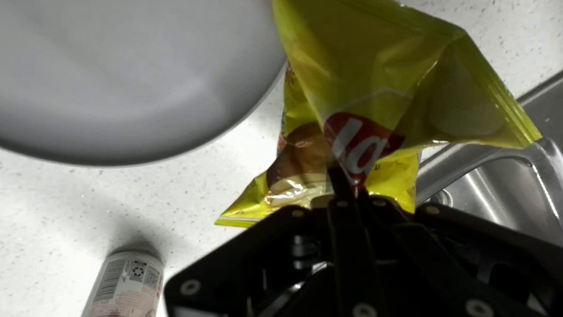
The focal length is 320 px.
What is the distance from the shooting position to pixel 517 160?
329mm

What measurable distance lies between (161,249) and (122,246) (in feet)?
0.11

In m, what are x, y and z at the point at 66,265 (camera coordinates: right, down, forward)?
(-0.203, 0.103, 0.299)

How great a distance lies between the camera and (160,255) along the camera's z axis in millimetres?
309

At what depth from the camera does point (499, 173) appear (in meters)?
0.43

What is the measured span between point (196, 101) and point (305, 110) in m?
0.10

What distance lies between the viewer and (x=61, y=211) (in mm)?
265

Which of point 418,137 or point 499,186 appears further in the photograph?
point 499,186

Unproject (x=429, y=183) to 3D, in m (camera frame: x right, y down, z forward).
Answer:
(0.138, 0.028, 0.306)

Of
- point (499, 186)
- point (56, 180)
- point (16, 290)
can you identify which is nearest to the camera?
point (56, 180)

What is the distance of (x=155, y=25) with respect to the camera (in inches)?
7.64

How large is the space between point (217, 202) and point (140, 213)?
0.215 ft

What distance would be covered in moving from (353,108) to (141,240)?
248mm

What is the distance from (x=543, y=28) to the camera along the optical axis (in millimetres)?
235

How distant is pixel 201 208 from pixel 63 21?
0.549 ft

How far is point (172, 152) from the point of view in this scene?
23.0 cm

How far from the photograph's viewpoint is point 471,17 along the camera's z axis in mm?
223

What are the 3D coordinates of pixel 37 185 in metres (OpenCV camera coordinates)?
(-0.191, 0.024, 0.249)

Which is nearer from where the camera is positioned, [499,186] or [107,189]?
[107,189]

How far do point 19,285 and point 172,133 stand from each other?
23.4cm

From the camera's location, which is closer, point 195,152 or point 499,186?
point 195,152

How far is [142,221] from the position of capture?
0.929 ft

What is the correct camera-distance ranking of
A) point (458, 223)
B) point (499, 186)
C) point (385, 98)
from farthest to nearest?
point (499, 186)
point (385, 98)
point (458, 223)
